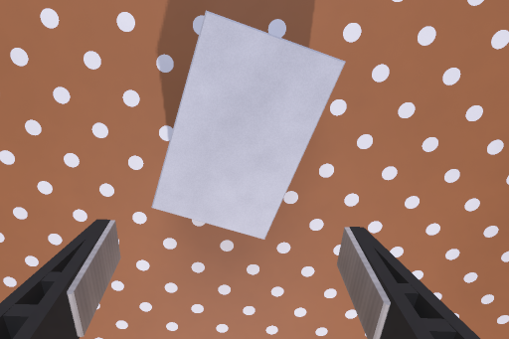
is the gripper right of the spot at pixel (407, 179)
no

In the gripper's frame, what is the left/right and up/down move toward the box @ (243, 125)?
0.3 in to the right; 0.2 in up

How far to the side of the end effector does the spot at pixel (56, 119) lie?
5.8 in to the left

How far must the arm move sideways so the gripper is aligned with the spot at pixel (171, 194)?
1.5 in to the left

